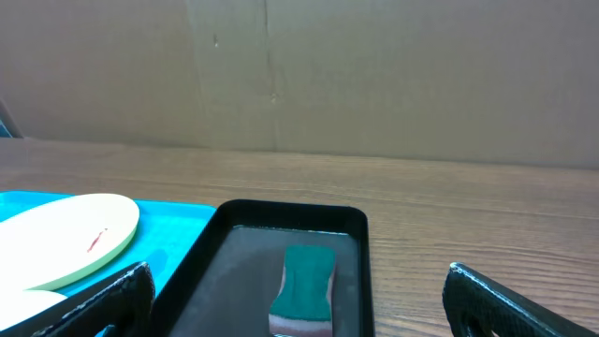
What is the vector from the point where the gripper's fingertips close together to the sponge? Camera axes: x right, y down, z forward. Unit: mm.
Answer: (4, 91, 163)
